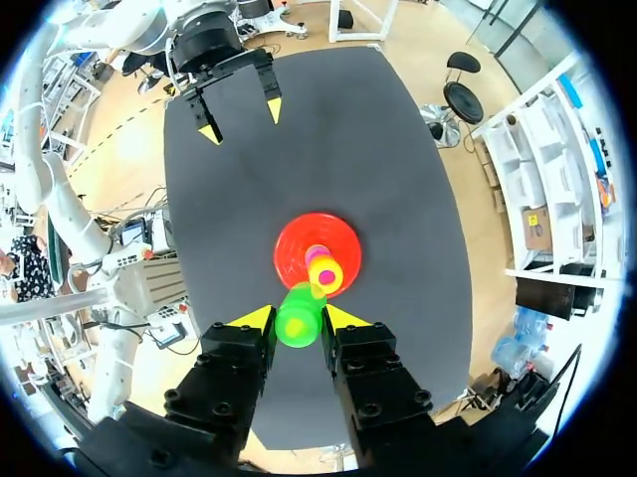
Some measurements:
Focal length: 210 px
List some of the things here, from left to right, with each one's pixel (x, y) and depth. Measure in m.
- red plate: [306, 231]; 0.402 m
- black stool: [461, 101]; 0.811 m

